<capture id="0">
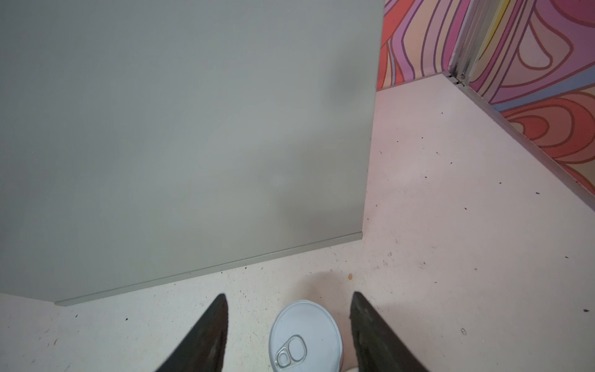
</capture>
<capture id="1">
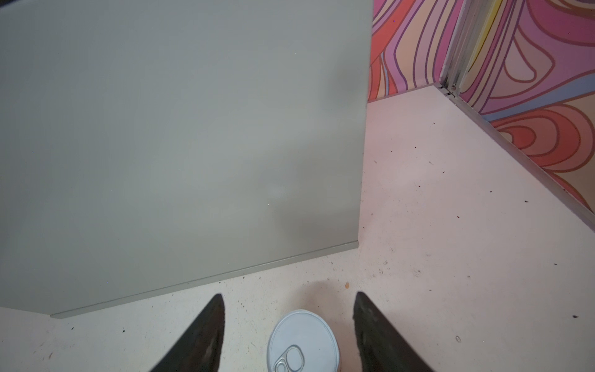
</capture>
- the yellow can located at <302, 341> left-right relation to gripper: right
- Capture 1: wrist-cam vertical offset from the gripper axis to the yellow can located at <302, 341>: down by 6 inches
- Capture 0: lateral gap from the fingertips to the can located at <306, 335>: right by 1 inch
